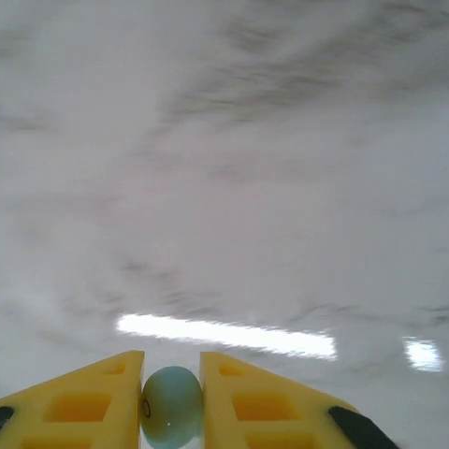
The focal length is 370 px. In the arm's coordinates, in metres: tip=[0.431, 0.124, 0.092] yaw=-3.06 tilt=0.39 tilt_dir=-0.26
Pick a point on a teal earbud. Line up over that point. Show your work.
Teal earbud: pixel (170, 404)
Going straight down, the gripper lands at: (171, 367)
Error right in the picture ≈ 0.005 m
Error up in the picture ≈ 0.002 m
Picture right, in the arm's axes = (cos(yaw), sin(yaw)) = (cos(-3.06), sin(-3.06)) = (-0.997, -0.082)
Picture up, in the arm's axes = (-sin(yaw), cos(yaw)) = (0.082, -0.997)
Move = error right × picture right + error up × picture up = 0.005 × (-0.997, -0.082) + 0.002 × (0.082, -0.997) = (-0.005, -0.002) m
Target = tip + move = (0.431, 0.124) + (-0.005, -0.002) = (0.426, 0.122) m
Length of the move = √((-0.005)² + (-0.002)²) = 0.005 m
Lined up already (within 0.02 m)? 0.005 < 0.02, so yes
